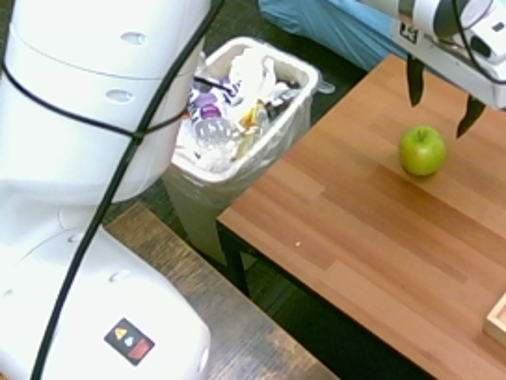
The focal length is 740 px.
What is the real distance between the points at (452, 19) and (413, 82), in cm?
29.0
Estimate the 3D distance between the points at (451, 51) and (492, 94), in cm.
7.8
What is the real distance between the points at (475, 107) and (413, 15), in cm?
24.1
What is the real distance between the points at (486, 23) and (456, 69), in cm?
9.4
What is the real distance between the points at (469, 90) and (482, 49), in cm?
10.1
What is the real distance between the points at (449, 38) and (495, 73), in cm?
13.0
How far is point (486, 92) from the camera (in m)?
0.956
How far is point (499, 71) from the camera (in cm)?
91.0
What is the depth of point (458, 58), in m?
0.966
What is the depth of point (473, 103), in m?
0.998
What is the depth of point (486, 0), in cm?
82.0
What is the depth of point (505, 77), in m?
0.914
